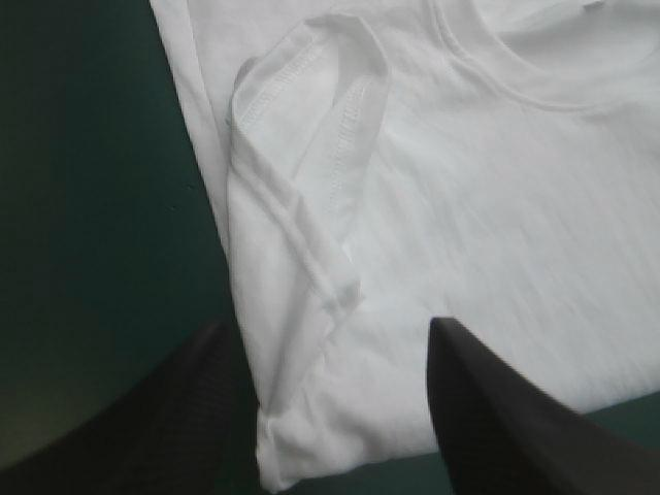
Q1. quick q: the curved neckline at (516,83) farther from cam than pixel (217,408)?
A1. Yes.

